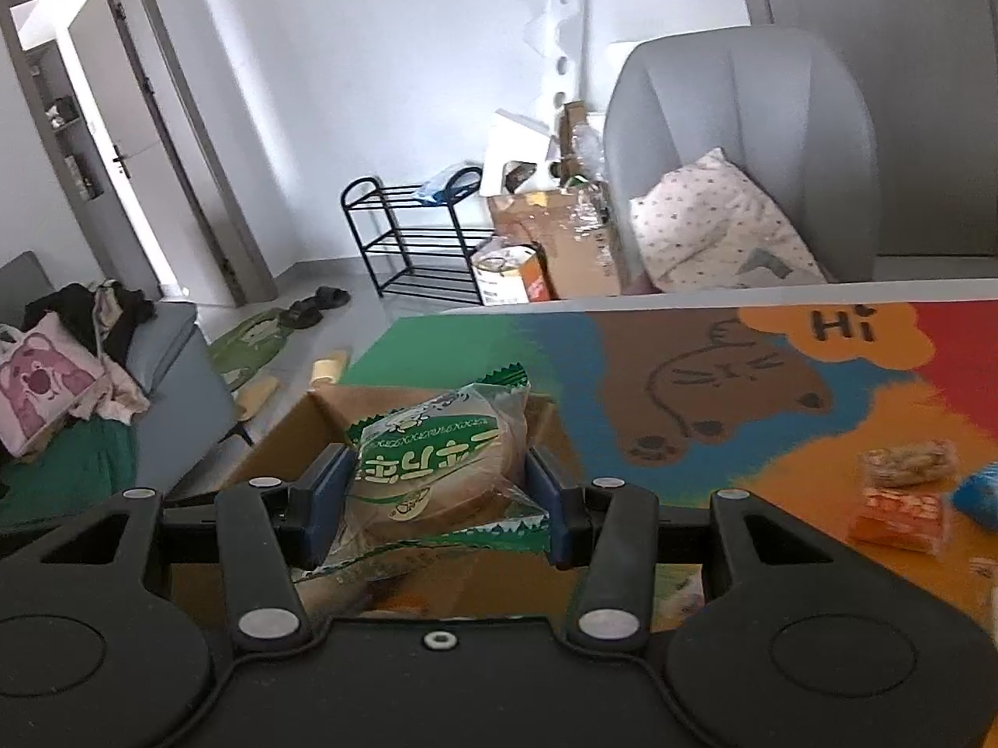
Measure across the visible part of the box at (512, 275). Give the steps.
Physical size ≈ 21.5 cm
Edges: (476, 279), (543, 272)
Apparent size = √((543 − 476)² + (279 − 272)²) = 67 px
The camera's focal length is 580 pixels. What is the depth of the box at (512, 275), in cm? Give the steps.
Depth = focal length × physical size / apparent size = 580 × 21.5 / 67 = 186.1 cm
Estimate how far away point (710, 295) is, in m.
0.465
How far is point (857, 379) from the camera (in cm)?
31.5
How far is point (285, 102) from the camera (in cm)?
247.0
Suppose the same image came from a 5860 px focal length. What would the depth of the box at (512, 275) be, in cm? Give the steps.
Depth = focal length × physical size / apparent size = 5860 × 21.5 / 67 = 1880.4 cm
